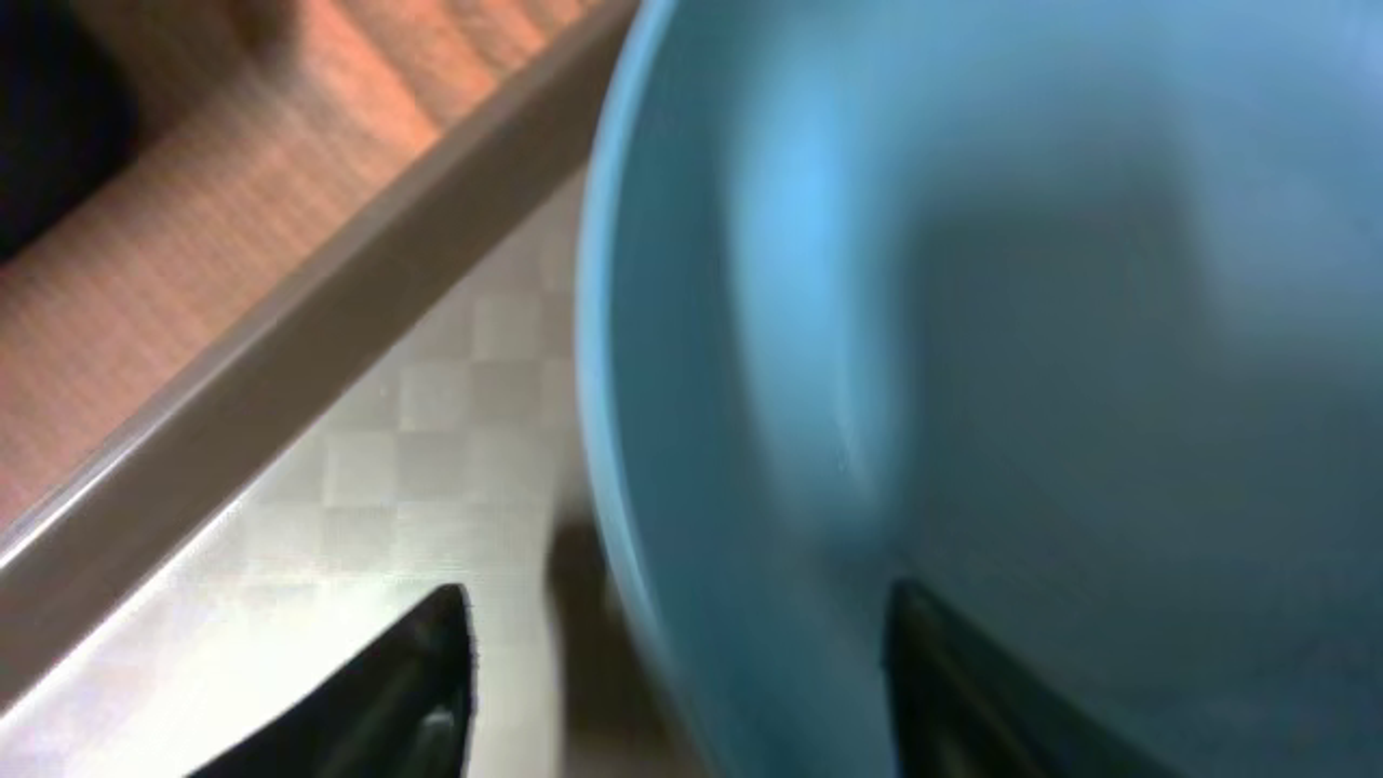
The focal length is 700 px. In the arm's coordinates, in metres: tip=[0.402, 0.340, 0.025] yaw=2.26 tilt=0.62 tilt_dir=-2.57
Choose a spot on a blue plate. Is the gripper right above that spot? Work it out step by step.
Blue plate: pixel (982, 245)
Going straight down, the gripper lands at: (683, 644)
Gap right in the image ≈ 0.058 m
Gap up in the image ≈ 0.067 m
Image right, in the arm's axes = (cos(yaw), sin(yaw)) = (cos(2.26), sin(2.26)) = (-0.636, 0.772)
Image up, in the arm's axes = (-sin(yaw), cos(yaw)) = (-0.772, -0.636)
Move = gap right · image right + gap up · image up = 0.058 · (-0.636, 0.772) + 0.067 · (-0.772, -0.636) = (-0.089, 0.002) m
Target = tip + move = (0.402, 0.340) + (-0.089, 0.002) = (0.313, 0.342) m
Distance to move = √((-0.089)² + 0.002²) = 0.089 m
Lined up (within 0.02 m)? 0.089 ≥ 0.02, so no
